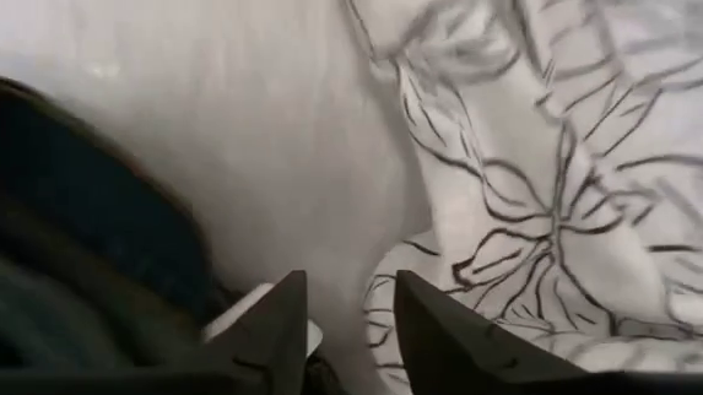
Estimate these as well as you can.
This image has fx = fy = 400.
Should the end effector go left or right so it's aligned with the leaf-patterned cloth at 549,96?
right

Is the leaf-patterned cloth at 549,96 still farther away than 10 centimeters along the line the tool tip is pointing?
nope

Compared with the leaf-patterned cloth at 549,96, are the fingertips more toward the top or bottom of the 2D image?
bottom

